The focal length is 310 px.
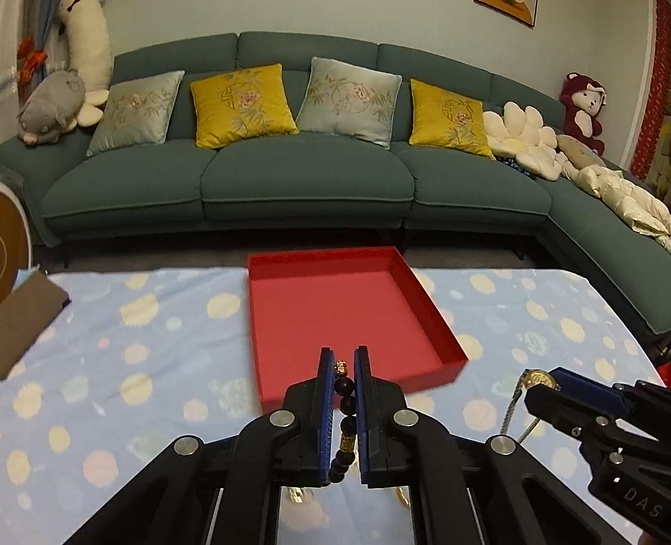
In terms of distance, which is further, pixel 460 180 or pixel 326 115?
pixel 326 115

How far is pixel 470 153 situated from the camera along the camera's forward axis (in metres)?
1.269

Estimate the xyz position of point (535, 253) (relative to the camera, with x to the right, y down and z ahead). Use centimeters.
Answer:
(106.5, -11.0, 142.1)

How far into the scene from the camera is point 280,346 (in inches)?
15.25

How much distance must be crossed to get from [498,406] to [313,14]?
176.8 cm

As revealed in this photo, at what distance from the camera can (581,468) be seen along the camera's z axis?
0.244 metres

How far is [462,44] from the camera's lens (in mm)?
1347

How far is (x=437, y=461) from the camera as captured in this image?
6.0 cm

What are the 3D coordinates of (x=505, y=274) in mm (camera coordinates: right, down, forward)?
(348, 1, 573)

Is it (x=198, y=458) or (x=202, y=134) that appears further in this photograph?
(x=202, y=134)

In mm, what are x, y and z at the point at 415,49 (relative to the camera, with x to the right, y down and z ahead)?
(413, -1197, 1317)

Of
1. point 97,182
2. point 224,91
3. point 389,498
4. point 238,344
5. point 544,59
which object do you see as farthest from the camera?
point 544,59

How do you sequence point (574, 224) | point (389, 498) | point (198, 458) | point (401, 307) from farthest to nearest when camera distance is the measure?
point (574, 224) > point (401, 307) > point (389, 498) > point (198, 458)

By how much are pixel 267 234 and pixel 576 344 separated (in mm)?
1182

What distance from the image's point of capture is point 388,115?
1.240 meters

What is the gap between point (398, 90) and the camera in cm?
125.6

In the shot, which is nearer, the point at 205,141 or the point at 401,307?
the point at 401,307

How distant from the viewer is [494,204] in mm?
1068

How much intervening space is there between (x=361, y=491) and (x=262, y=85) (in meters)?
1.400

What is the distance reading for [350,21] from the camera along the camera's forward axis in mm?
1244

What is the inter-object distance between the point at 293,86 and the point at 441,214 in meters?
0.896

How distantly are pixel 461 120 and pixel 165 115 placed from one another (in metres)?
1.328

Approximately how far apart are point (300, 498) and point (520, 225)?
1.304m
